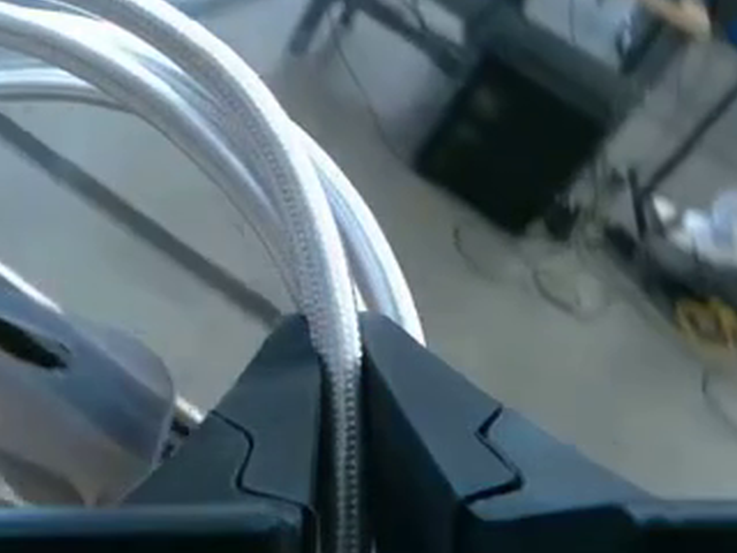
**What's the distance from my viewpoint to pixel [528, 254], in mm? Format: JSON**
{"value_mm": 2693}

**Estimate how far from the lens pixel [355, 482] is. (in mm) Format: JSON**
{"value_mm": 92}

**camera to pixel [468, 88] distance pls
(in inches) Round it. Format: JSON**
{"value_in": 100}

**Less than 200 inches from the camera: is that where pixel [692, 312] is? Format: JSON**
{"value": true}

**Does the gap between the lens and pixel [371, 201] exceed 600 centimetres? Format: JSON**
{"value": false}

